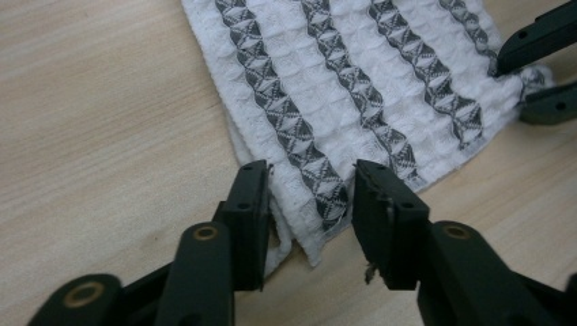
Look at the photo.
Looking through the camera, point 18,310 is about 92 mm away.
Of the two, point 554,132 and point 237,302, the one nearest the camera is point 237,302.
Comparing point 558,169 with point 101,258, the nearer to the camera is point 101,258.
